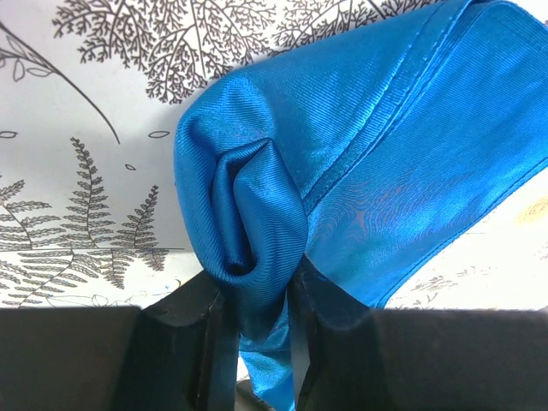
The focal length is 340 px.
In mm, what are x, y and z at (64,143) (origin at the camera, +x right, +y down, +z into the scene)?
(-56, -18, 92)

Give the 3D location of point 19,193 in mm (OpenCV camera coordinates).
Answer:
(-74, -4, 99)

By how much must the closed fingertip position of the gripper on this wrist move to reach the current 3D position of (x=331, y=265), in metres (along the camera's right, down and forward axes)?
(0.035, 0.011, 0.024)

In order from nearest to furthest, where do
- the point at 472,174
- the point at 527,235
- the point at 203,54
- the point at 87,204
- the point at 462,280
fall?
the point at 203,54
the point at 87,204
the point at 472,174
the point at 527,235
the point at 462,280

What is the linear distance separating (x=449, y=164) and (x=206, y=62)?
0.388 feet

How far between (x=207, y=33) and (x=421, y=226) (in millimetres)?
147

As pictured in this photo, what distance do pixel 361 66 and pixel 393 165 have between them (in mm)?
54

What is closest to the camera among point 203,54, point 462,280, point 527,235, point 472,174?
point 203,54

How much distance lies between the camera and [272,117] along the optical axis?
0.097 meters

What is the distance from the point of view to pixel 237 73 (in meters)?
0.089

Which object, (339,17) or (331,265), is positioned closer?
(339,17)

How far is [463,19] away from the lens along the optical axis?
9.8 cm

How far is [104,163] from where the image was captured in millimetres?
100

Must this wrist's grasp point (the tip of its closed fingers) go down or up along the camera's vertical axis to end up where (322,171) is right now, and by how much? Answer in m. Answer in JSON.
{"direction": "up", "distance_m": 0.031}

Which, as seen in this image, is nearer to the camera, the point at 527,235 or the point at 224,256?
the point at 224,256

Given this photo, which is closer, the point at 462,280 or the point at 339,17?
the point at 339,17

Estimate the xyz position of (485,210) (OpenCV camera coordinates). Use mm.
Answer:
(124, 1, 189)

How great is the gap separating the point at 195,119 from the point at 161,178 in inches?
1.14

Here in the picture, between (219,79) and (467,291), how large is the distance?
13.05 inches

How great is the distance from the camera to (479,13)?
0.100m

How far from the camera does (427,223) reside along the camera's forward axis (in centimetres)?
17.9

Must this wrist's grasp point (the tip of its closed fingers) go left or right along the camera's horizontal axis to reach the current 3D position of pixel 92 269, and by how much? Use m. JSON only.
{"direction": "left", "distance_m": 0.068}

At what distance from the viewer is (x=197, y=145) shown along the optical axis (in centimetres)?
9.5

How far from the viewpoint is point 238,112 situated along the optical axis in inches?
3.68

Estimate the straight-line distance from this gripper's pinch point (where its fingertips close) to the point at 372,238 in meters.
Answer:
0.059

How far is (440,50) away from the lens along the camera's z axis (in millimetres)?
101

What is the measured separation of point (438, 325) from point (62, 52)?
9.1 centimetres
